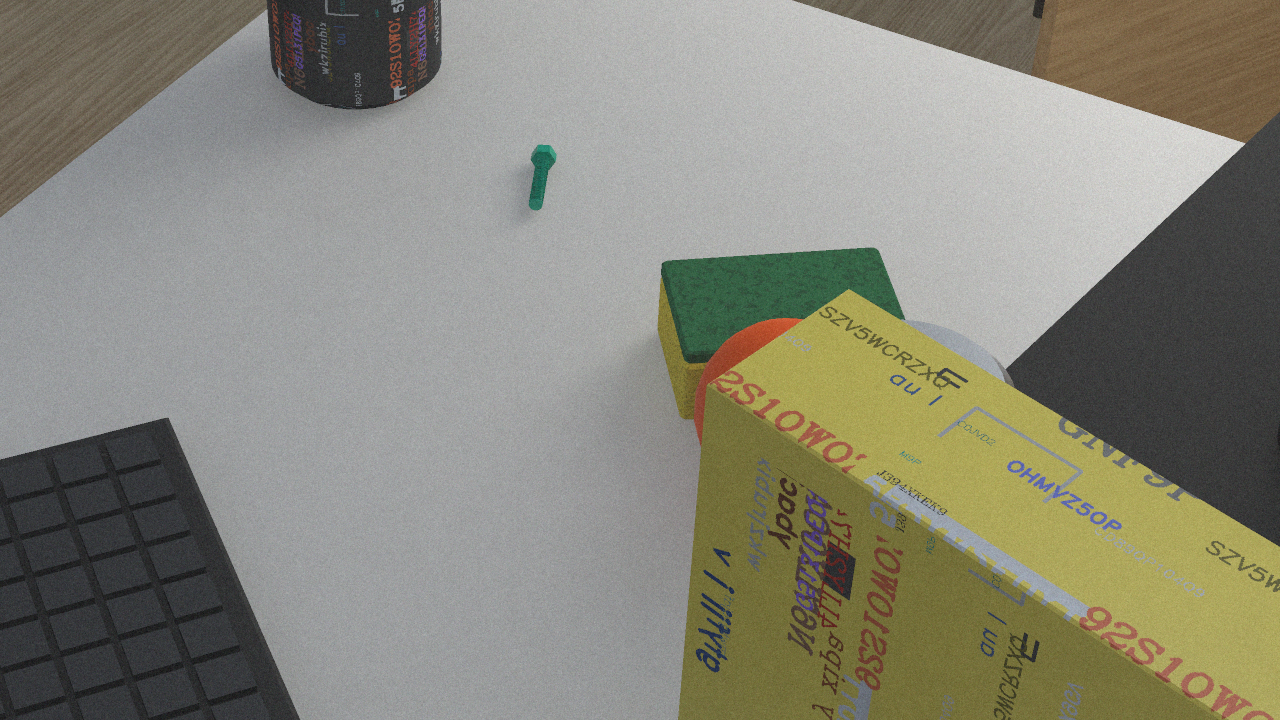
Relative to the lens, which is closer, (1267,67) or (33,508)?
(33,508)

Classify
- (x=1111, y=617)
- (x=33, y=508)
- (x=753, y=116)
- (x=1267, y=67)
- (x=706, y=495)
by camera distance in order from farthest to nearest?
(x=1267, y=67), (x=753, y=116), (x=33, y=508), (x=706, y=495), (x=1111, y=617)

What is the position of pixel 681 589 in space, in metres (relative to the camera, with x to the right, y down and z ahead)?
(0.014, 0.080, 0.792)

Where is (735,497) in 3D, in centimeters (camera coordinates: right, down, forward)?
(2.4, 3.5, 57.4)

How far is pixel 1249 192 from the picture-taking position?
0.99 metres

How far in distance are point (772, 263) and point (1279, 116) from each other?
294 mm

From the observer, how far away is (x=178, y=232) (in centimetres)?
93.2

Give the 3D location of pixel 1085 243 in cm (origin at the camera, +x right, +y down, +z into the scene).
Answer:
(18.7, -4.9, 95.4)

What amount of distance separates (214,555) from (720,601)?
24.1 cm

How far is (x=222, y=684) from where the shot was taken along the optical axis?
72.8 cm

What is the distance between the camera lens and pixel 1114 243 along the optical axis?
0.95m

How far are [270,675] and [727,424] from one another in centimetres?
24.0

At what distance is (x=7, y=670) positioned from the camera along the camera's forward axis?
0.73 metres

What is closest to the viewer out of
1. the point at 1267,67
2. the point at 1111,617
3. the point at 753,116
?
the point at 1111,617

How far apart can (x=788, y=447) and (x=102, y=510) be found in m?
0.33

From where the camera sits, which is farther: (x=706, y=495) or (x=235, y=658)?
(x=235, y=658)

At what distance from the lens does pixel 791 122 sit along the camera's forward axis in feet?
3.32

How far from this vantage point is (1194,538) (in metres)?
0.53

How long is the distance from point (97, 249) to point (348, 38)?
0.14m

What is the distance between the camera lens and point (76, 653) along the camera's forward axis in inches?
28.95

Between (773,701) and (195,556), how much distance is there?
25.0 cm

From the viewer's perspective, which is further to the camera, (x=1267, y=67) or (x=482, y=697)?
(x=1267, y=67)

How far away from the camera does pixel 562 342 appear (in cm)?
89.0
